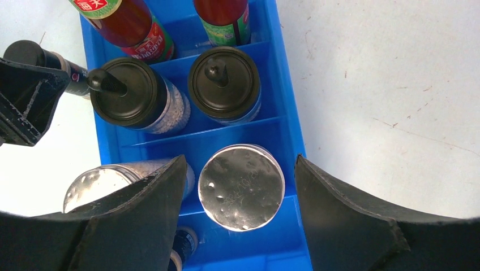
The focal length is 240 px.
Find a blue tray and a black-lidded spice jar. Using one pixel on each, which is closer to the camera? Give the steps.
Blue tray: at (267, 248), depth ≈ 30.4 cm
Black-lidded spice jar: at (224, 77), depth ≈ 18.0 cm
Compare the depths: 18.0 < 30.4
Answer: black-lidded spice jar
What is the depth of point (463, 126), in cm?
30.1
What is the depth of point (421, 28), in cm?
31.1
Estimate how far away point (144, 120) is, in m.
0.214
